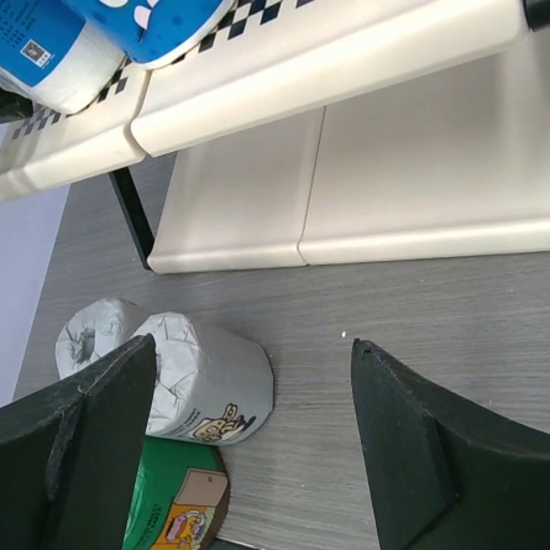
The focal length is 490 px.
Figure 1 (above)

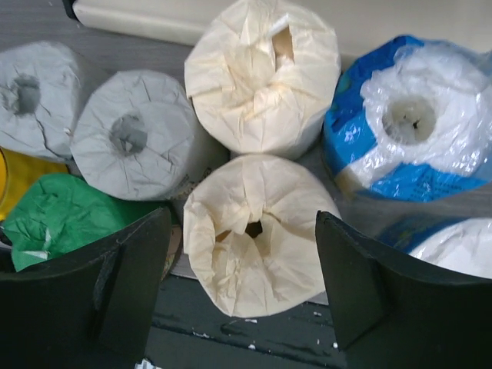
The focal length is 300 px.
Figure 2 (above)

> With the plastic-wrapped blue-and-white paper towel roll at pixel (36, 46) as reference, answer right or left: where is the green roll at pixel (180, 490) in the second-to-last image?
right
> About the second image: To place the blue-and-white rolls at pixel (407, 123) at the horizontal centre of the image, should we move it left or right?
left
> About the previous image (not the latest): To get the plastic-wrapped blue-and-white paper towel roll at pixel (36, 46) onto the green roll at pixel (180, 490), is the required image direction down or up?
down
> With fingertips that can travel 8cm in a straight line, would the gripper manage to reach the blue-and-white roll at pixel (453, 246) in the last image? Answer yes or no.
No
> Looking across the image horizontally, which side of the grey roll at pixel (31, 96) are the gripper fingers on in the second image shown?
right
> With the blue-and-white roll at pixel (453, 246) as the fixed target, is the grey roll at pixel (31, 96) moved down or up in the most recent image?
down
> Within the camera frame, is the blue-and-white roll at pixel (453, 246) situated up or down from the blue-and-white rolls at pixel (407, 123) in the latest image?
down
